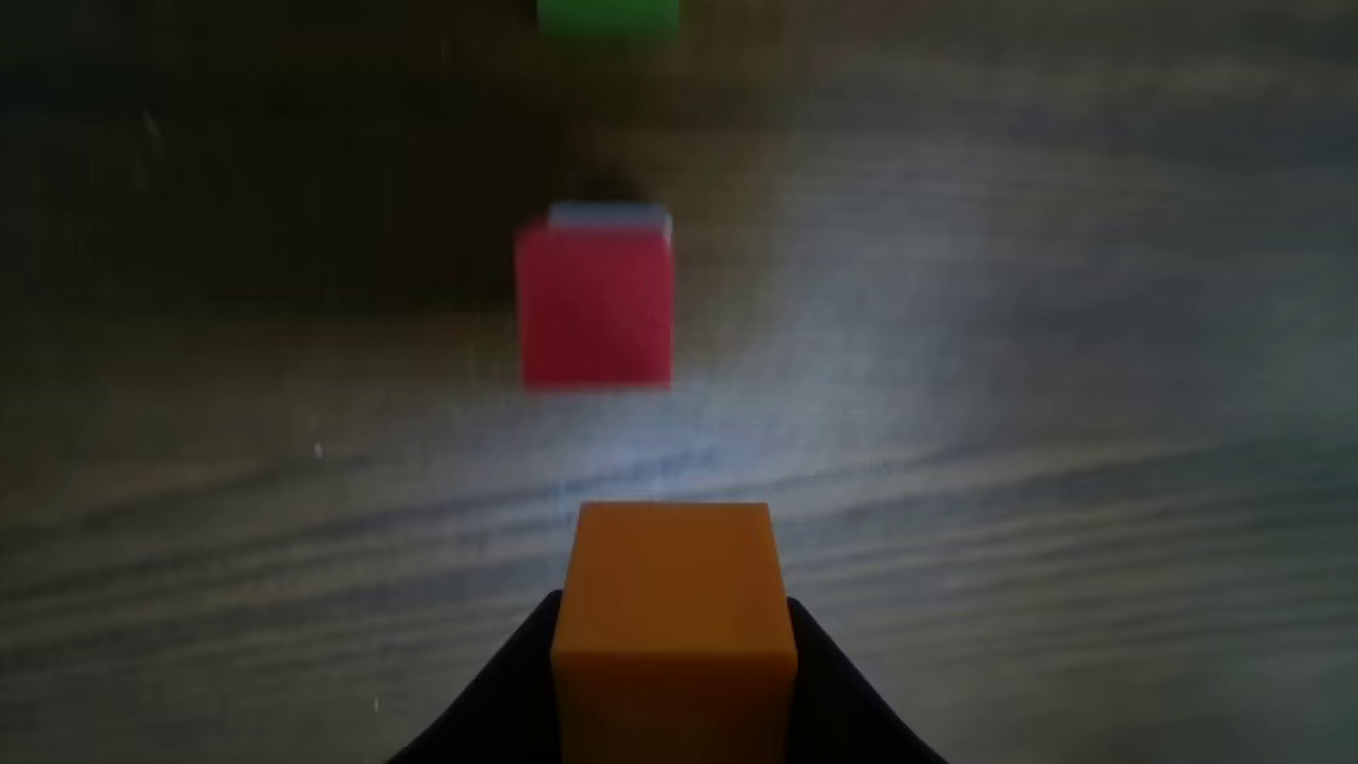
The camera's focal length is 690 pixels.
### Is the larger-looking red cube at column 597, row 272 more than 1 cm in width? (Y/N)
Y

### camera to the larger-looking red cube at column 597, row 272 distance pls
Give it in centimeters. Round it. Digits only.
11

